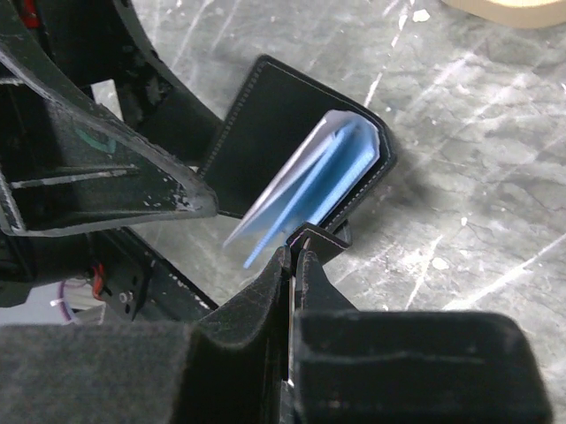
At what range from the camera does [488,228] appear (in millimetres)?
201

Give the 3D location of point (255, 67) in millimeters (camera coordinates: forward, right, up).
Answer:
(195, -14, 73)

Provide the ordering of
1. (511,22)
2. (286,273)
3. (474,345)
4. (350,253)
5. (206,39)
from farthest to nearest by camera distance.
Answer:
(206,39), (350,253), (511,22), (286,273), (474,345)

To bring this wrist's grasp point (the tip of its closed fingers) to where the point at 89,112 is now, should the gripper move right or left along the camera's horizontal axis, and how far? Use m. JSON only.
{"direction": "left", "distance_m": 0.081}

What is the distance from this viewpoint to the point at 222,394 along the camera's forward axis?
4.6 cm

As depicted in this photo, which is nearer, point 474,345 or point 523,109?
point 474,345

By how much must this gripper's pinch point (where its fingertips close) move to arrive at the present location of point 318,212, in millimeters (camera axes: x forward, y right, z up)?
(38, 11, 18)

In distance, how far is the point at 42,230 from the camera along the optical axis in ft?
0.55

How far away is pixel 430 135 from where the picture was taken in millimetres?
214

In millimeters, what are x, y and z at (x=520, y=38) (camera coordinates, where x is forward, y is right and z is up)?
(182, 120, 88)

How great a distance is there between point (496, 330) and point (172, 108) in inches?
8.88

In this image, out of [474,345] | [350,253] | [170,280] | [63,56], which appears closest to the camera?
[474,345]

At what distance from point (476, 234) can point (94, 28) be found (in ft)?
0.77

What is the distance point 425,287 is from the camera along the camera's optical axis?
225 mm

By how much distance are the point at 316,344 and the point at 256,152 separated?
0.18 meters

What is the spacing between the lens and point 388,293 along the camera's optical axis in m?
0.24

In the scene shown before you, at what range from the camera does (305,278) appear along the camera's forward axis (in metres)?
0.11

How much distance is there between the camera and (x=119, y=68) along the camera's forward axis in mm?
223

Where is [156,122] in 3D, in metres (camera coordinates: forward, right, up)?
(0.233, -0.074, 0.053)

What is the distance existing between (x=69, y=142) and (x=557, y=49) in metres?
0.23

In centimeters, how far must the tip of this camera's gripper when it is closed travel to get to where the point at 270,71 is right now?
10.0

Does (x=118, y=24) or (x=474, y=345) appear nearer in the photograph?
(x=474, y=345)

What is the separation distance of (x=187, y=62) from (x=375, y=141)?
212 millimetres

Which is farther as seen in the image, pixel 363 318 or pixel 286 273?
pixel 286 273

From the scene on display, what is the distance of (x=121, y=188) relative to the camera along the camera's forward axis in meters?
0.17

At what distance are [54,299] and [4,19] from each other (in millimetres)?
424

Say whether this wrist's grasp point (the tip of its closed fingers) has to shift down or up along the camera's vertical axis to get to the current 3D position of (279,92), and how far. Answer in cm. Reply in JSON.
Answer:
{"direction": "up", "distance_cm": 7.9}
